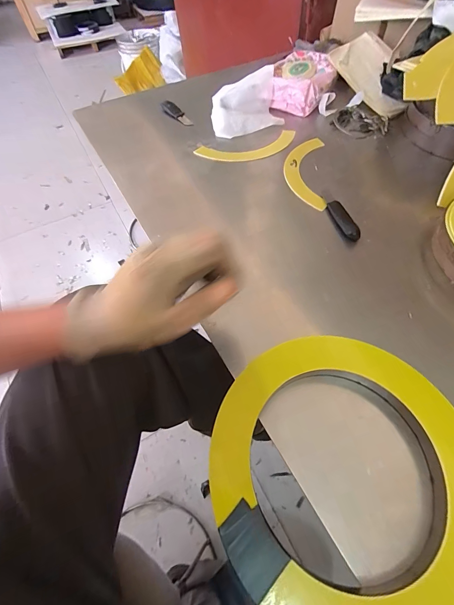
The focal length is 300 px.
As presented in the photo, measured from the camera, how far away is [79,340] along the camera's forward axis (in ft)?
0.872

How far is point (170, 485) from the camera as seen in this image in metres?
0.925

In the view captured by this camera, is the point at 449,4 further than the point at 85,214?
No

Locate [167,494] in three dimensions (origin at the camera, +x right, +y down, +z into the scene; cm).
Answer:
(-16.7, 53.2, 91.6)

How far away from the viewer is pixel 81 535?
36.3 centimetres

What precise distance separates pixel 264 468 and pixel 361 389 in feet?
2.505

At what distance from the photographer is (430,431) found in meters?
0.261

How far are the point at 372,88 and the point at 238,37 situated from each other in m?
1.079

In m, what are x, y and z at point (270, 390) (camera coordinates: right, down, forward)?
(0.041, 0.078, 0.285)

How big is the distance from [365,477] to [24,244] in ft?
5.680

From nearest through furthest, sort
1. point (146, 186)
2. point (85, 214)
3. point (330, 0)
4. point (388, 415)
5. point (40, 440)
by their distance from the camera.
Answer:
1. point (388, 415)
2. point (40, 440)
3. point (146, 186)
4. point (330, 0)
5. point (85, 214)

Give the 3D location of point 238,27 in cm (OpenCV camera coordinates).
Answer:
(5.3, -122.9, 120.5)

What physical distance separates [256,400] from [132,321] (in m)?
0.130

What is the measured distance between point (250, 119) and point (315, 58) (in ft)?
0.847

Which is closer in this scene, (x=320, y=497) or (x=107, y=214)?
(x=320, y=497)

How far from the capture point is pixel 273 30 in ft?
3.778

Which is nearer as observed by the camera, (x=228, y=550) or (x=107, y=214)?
(x=228, y=550)

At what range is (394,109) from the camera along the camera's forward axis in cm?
57.0

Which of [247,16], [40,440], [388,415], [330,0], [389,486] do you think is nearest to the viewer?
[389,486]

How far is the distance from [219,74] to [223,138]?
0.290m

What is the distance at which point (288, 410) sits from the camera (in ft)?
1.007

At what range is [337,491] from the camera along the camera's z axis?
0.872ft

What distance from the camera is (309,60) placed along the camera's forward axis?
62.0cm
